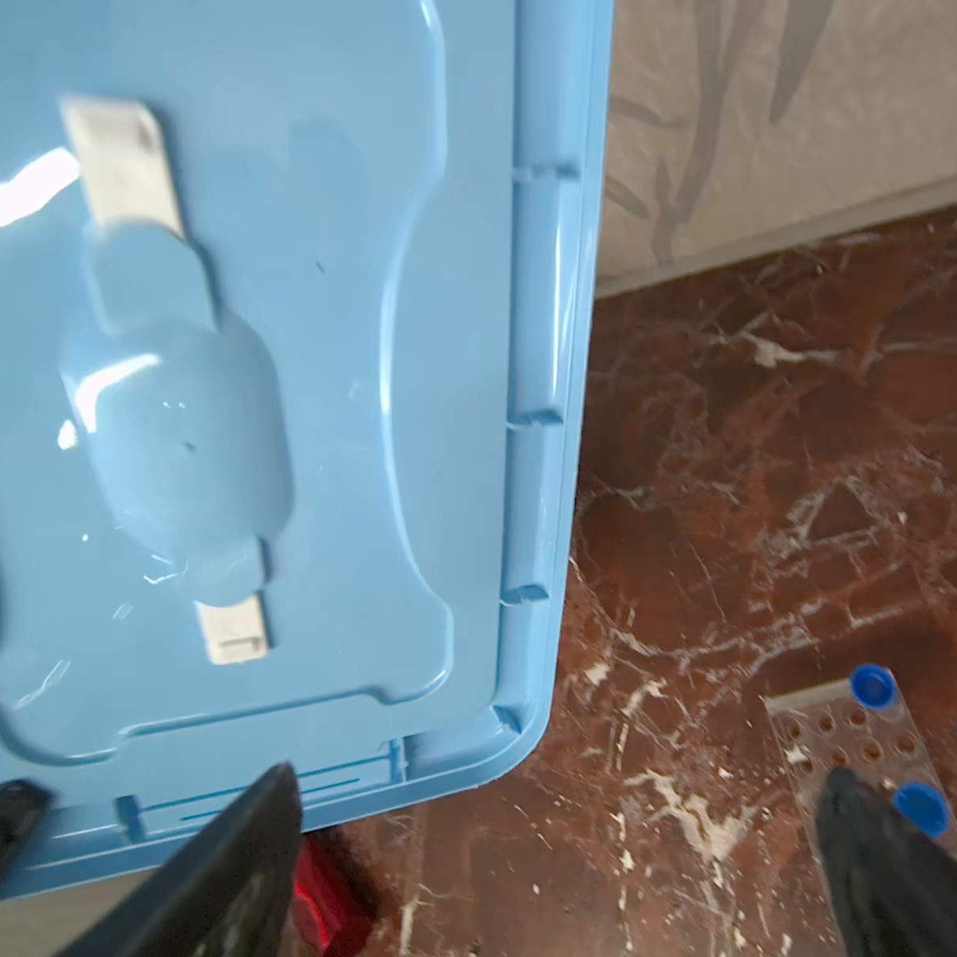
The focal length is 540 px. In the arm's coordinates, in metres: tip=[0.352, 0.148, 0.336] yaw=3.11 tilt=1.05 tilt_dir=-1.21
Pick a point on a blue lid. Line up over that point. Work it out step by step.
Blue lid: pixel (382, 293)
Where the gripper would land: (833, 774)
Gap right in the image ~ -0.044 m
Gap up in the image ~ 0.117 m
Image right, in the arm's axes = (cos(yaw), sin(yaw)) = (cos(3.11), sin(3.11)) = (-1.000, 0.032)
Image up, in the arm's axes = (-sin(yaw), cos(yaw)) = (-0.032, -1.000)
Move = gap right * image right + gap up * image up = -0.044 * (-1.000, 0.032) + 0.117 * (-0.032, -1.000) = (0.040, -0.118) m
Goal = tip + move = (0.352, 0.148) + (0.040, -0.118) = (0.392, 0.030) m
Length of the move = sqrt(0.040**2 + (-0.118)**2) = 0.125 m
Already lined up (within 0.02 m)? 0.125 >= 0.02, so no
